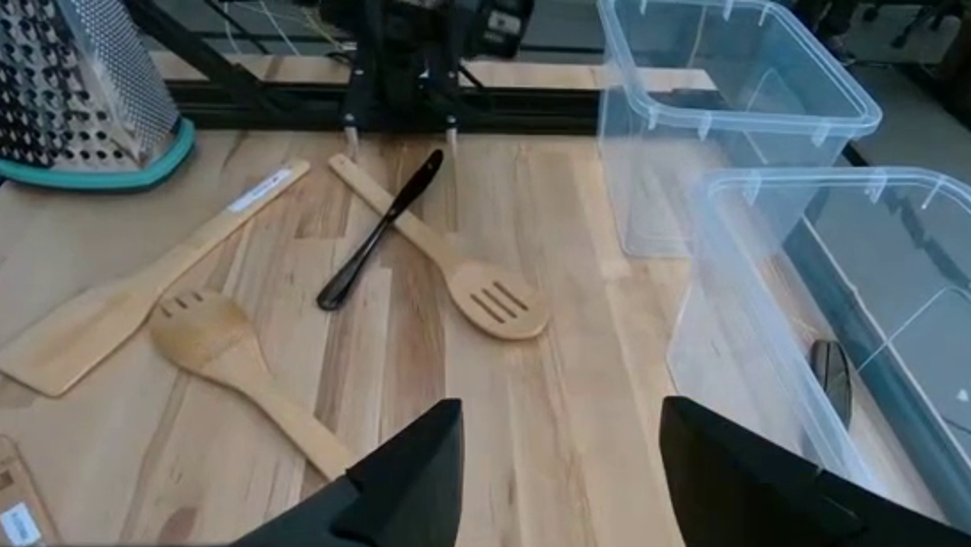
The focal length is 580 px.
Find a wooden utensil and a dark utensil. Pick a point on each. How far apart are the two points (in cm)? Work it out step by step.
Wooden utensil: pixel (70, 340), depth ~ 40.7 cm
Dark utensil: pixel (334, 293), depth ~ 46.3 cm
Offset in the image plane ~ 17.6 cm
Depth offset = 46.3 - 40.7 = 5.6 cm
Distance = sqrt(offset in the image plane**2 + depth offset**2) = sqrt(17.6**2 + 5.6**2) = 18.5 cm
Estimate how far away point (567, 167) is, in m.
0.617
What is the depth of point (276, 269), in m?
0.479
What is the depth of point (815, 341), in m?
0.469
